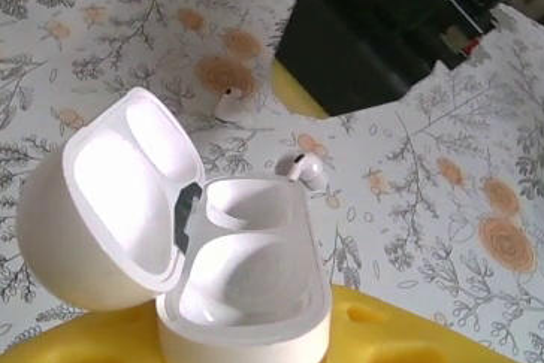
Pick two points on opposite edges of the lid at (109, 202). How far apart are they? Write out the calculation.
Real size ≈ 2.1 cm
Endpoints: (65, 145), (174, 285)
Apparent size = √((174 − 65)² + (285 − 145)²) = 177 px
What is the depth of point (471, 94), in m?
0.47
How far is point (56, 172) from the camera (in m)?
0.06
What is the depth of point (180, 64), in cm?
36.3
